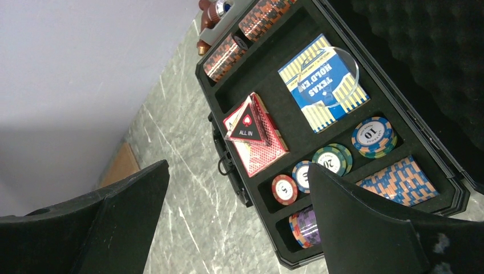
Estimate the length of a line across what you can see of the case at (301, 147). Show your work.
Physical size ≈ 27.4 cm
Edges: (233, 185), (421, 83)
Apparent size = √((421 − 233)² + (185 − 83)²) = 214 px
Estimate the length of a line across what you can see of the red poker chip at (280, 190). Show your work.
Physical size ≈ 3.5 cm
Edges: (271, 190), (297, 190)
Apparent size = 297 − 271 = 26 px
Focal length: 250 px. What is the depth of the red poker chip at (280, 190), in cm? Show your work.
Depth = focal length × physical size ÷ apparent size = 250 × 3.5 ÷ 26 = 33.7 cm
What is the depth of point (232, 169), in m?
0.392
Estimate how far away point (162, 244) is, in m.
0.548
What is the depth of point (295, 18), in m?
0.305
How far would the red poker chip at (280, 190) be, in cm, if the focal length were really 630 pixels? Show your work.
Depth = focal length × physical size ÷ apparent size = 630 × 3.5 ÷ 26 = 84.8 cm
